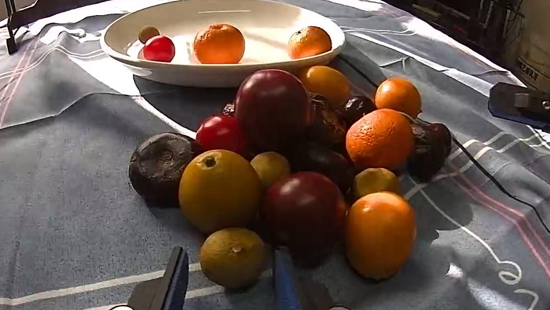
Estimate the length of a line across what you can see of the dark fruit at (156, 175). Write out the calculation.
Actual size ≈ 4.1 cm
Edge pixels: (146, 201), (175, 133)
Apparent size = √((175 − 146)² + (201 − 133)²) = 74 px
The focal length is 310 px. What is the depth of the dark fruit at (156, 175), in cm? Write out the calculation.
Distance from the camera = focal length × actual size / apparent size = 310 × 4.1 / 74 = 17.2 cm
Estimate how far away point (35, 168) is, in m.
0.183
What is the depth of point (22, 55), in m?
0.344
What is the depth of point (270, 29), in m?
0.356
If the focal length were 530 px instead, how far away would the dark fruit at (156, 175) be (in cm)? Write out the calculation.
Distance from the camera = focal length × actual size / apparent size = 530 × 4.1 / 74 = 29.4 cm
